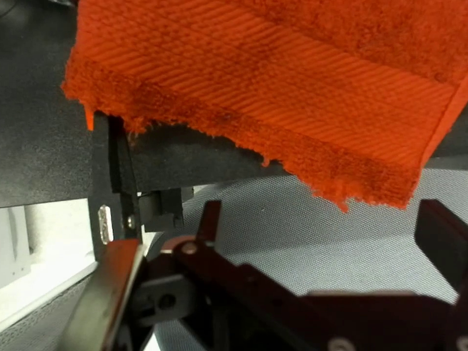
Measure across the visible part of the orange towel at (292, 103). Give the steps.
Real span ≈ 20.4 cm
Opposite edges: (82, 103), (465, 103)
Span in the image = 465 - 82 = 383 px
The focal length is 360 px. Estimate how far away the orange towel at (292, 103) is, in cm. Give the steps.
Distance = focal length · real span / span in the image = 360 · 20.4 / 383 = 19.2 cm
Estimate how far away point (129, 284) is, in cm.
9.7
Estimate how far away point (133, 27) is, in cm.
17.3
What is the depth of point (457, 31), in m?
0.185
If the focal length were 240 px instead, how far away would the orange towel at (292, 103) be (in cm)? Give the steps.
Distance = focal length · real span / span in the image = 240 · 20.4 / 383 = 12.8 cm
